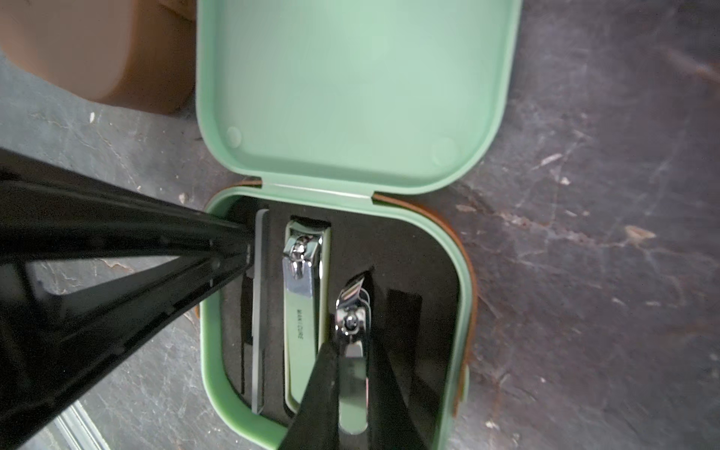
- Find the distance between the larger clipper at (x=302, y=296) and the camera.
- I'd say 3.9 inches.
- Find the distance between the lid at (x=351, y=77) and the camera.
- I'd say 3.4 inches.
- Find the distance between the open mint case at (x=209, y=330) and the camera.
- I'd say 4.7 inches.
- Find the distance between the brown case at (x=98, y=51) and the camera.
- I'd say 3.9 inches.
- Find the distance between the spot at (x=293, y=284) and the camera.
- I'd say 3.9 inches.
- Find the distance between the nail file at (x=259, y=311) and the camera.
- I'd say 4.4 inches.
